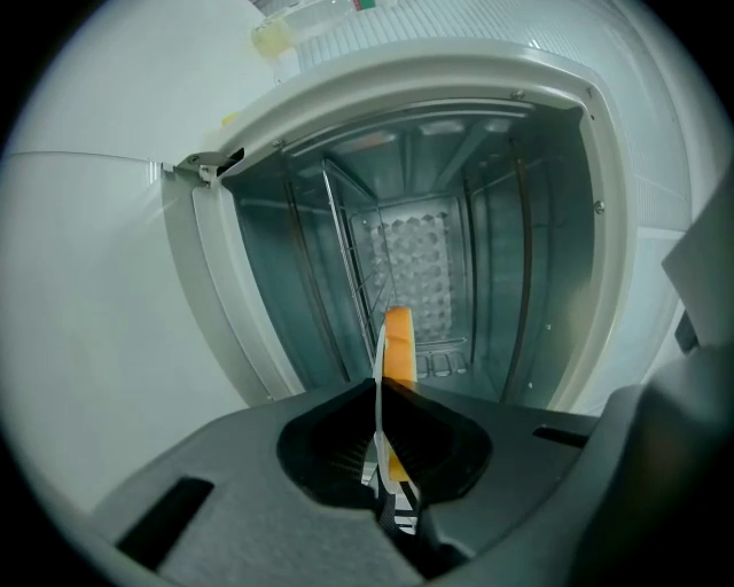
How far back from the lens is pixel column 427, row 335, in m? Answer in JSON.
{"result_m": 0.336}
